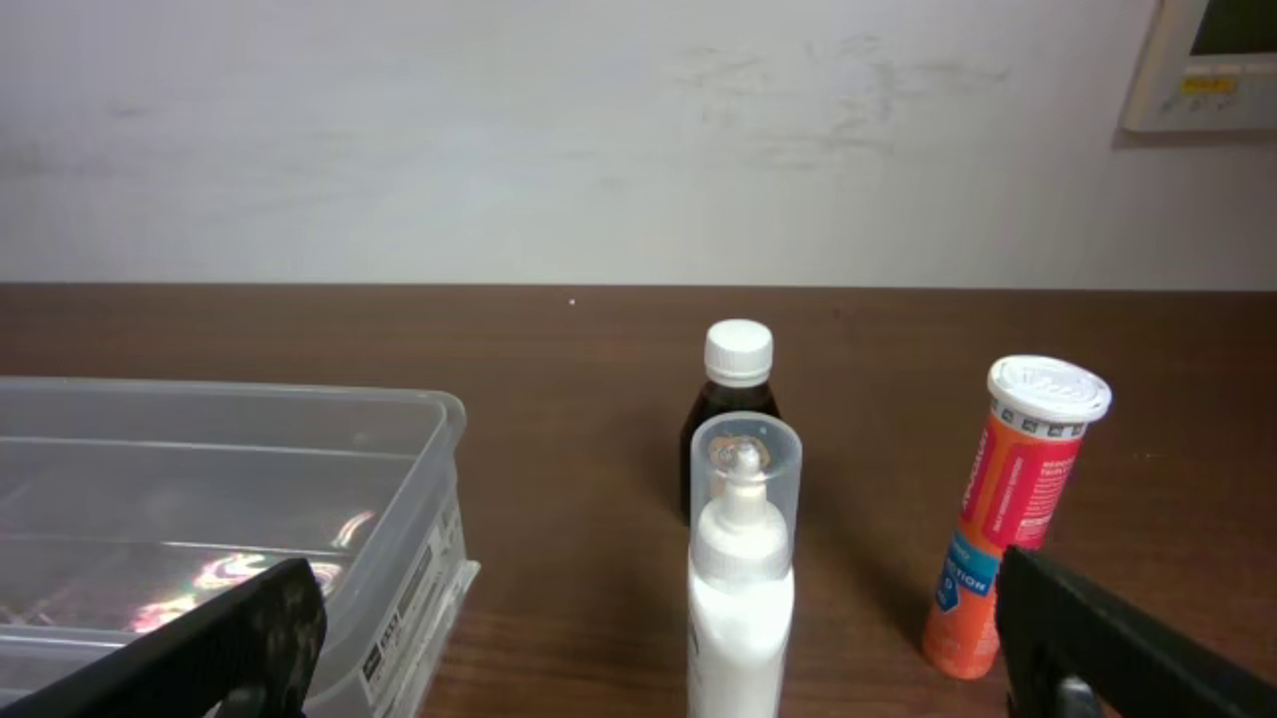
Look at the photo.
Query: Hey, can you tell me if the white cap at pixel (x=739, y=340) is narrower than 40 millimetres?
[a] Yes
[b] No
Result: [a]
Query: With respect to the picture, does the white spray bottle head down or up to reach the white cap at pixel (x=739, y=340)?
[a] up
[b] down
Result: [a]
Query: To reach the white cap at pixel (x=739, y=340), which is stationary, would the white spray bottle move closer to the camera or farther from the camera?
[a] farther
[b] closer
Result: [a]
